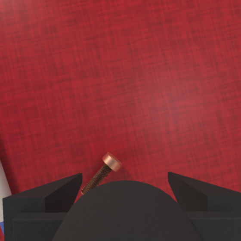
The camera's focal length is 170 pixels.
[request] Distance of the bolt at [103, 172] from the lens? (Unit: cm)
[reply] 18.7
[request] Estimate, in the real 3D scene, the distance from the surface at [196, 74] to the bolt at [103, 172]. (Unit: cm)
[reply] 16.2
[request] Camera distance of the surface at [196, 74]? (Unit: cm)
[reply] 21.4
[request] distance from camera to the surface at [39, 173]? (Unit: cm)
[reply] 19.9
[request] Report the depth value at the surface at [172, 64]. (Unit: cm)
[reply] 21.3
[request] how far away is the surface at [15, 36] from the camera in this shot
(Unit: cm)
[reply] 20.5
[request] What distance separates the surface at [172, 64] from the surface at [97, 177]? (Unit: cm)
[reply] 15.9
